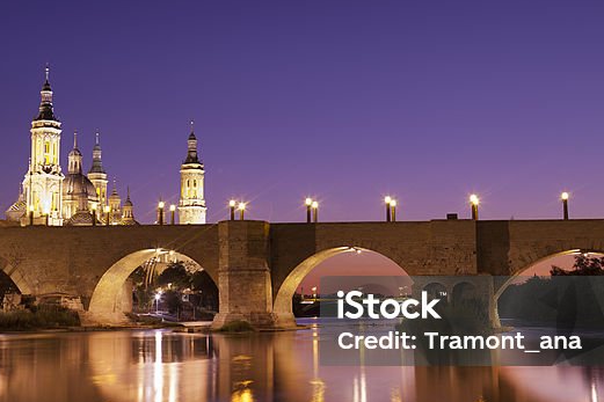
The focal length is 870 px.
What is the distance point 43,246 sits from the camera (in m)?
46.0

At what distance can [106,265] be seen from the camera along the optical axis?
4523 centimetres

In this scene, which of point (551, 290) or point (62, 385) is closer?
point (62, 385)

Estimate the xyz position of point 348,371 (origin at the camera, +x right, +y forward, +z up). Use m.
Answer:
(1.03, 20.08, -3.89)

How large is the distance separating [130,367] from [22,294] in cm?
2831

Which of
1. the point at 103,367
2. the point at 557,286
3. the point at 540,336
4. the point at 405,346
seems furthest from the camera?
the point at 557,286

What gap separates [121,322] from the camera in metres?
49.8

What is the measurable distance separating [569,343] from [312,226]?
1471 centimetres

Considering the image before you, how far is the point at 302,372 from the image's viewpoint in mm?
19660

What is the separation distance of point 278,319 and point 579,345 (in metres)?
16.5

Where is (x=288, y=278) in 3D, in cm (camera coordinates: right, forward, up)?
(-74, 4369, -389)

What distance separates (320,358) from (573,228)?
65.5 ft

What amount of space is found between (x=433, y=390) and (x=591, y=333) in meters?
26.8

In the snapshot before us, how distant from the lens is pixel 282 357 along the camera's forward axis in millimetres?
24700

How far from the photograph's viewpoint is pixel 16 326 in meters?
44.4

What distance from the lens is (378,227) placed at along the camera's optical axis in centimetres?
4207

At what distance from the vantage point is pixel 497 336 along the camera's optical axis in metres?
36.1

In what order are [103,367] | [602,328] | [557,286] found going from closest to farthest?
1. [103,367]
2. [602,328]
3. [557,286]

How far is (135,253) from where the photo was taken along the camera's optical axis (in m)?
45.1

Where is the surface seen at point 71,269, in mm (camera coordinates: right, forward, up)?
(-12327, 45449, -3681)

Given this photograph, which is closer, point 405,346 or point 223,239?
point 405,346

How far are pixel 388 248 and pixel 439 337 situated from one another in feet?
26.4

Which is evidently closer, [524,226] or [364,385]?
[364,385]
